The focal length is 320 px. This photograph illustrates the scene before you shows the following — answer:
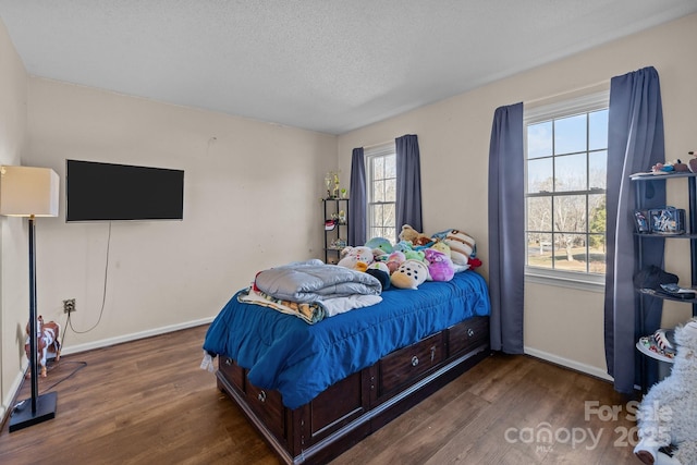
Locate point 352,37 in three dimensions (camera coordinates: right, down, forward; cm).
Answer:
(3, -139, 225)

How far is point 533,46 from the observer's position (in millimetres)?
2385

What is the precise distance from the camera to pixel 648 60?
2195 millimetres

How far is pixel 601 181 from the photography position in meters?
2.48

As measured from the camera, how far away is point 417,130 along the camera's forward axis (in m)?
3.69

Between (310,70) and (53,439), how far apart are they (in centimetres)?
308

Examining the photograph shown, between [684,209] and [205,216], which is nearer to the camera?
[684,209]

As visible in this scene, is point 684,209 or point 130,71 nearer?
point 684,209

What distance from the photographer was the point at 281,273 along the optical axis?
1973 millimetres

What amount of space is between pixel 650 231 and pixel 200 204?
4056mm

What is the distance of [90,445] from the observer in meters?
1.78

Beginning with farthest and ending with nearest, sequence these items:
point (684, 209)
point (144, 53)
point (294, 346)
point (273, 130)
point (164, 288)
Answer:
point (273, 130), point (164, 288), point (144, 53), point (684, 209), point (294, 346)

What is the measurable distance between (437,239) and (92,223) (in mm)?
3420

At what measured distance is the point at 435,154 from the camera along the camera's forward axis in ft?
11.5

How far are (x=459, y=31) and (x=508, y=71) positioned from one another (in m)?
0.88

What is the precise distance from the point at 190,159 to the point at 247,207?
0.86 metres

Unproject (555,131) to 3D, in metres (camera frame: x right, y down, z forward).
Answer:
(1.78, -0.87, 2.72)

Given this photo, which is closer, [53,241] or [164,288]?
[53,241]

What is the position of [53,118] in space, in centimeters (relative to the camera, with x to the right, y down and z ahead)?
(-268, -104, 288)

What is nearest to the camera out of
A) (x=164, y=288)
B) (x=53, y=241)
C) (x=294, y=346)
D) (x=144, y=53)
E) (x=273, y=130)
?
(x=294, y=346)

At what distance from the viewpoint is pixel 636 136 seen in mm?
2154

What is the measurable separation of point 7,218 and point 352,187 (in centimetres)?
341

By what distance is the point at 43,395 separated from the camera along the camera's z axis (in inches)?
87.4
